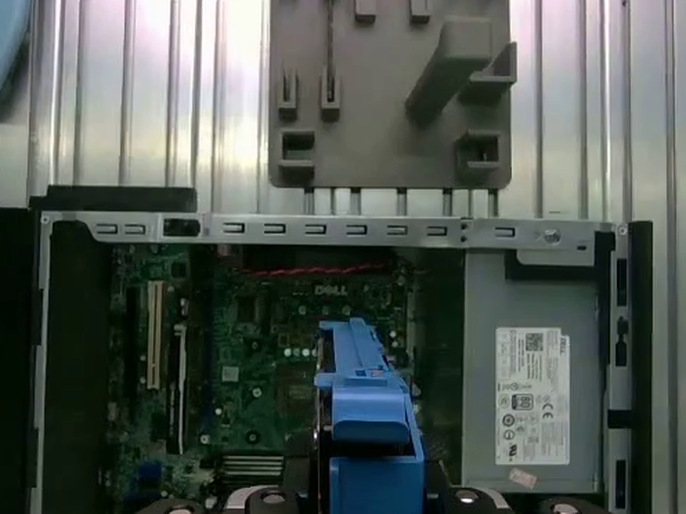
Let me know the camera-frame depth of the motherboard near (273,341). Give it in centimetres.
about 44.9 centimetres
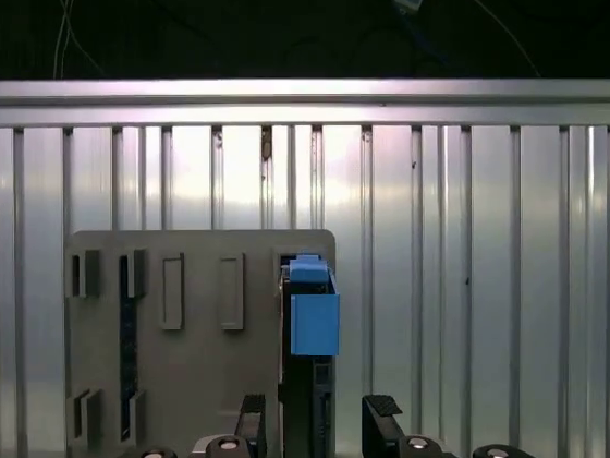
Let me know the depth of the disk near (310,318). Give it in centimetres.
about 18.5 centimetres
